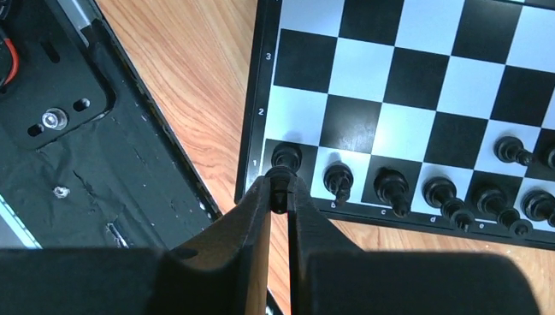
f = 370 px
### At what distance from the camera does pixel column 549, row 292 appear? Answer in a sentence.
Judging by eye, pixel column 549, row 292 is 10.2 inches from the camera.

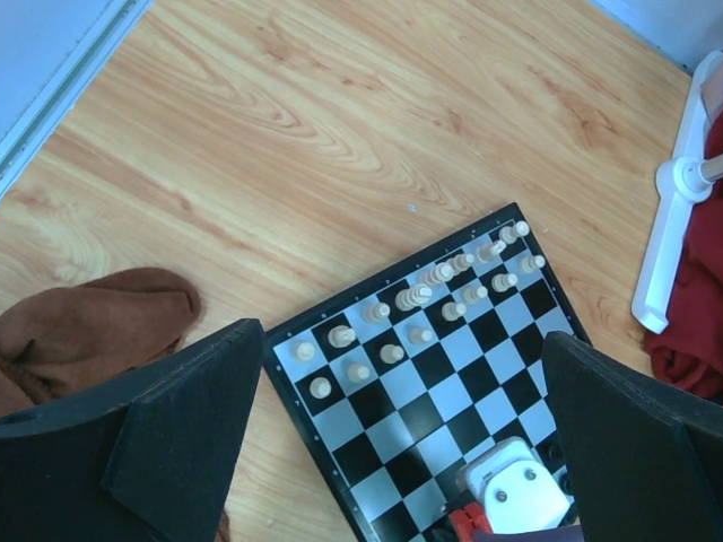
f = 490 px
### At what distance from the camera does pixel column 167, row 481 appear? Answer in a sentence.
Judging by eye, pixel column 167, row 481 is 3.8 inches from the camera.

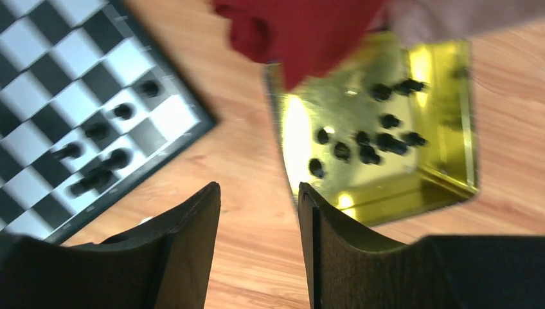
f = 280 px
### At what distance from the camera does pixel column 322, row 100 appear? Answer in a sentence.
Judging by eye, pixel column 322, row 100 is 11.0 inches from the camera.

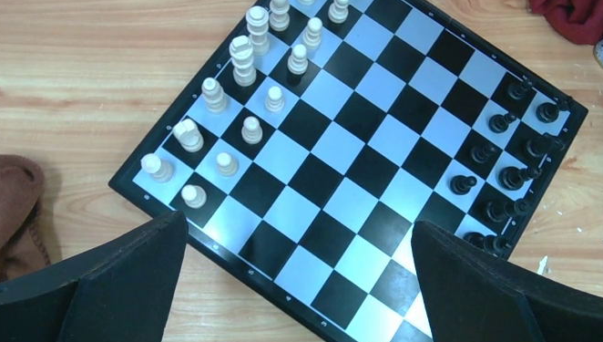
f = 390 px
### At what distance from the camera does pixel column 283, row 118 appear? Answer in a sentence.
Judging by eye, pixel column 283, row 118 is 12.1 inches from the camera.

